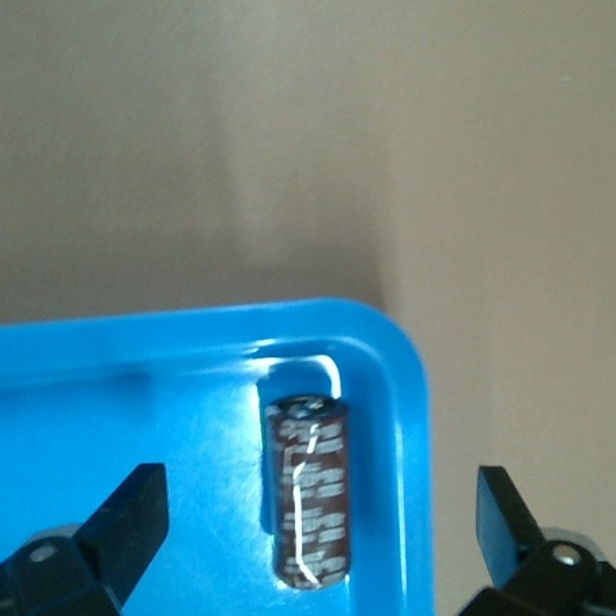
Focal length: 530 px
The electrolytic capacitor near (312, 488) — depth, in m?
0.174m
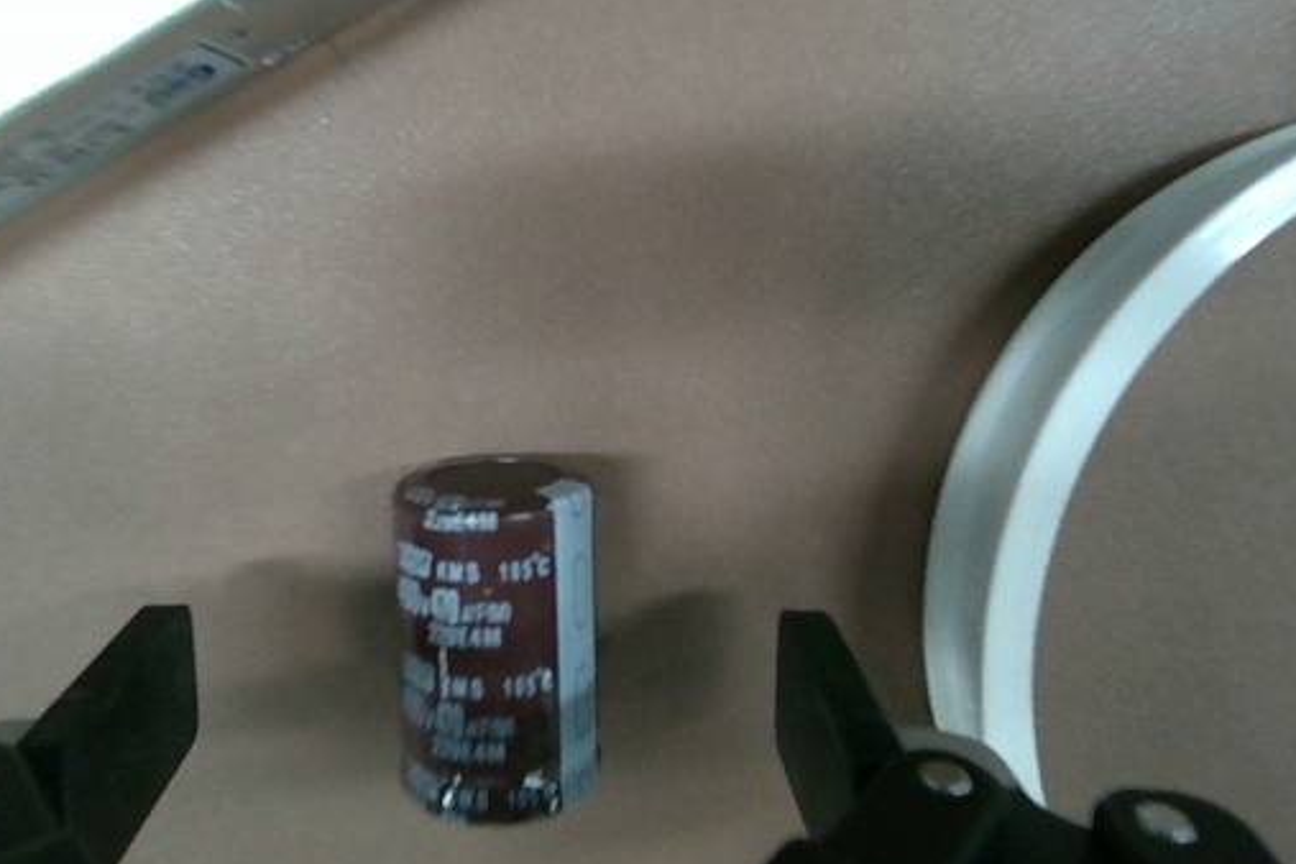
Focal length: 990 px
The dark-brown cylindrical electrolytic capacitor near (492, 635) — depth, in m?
0.137m
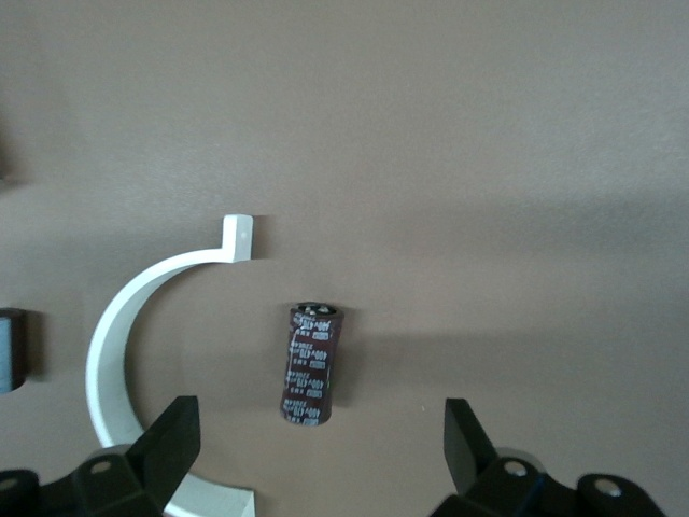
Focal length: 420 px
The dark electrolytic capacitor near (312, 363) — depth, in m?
0.218m
